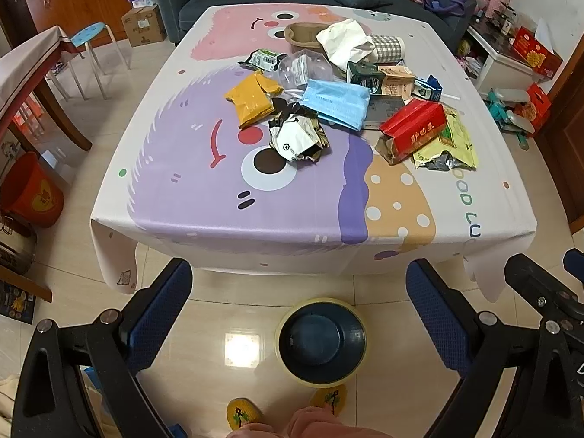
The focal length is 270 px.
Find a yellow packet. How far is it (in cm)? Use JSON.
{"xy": [252, 102], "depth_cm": 34.6}
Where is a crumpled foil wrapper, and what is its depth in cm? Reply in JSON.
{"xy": [298, 139], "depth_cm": 29.2}
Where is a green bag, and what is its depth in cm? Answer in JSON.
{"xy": [449, 150], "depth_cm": 32.0}
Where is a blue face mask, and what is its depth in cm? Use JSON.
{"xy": [336, 102], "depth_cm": 33.6}
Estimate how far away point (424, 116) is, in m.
0.29
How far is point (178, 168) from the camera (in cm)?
31.8
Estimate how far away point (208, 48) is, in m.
0.48
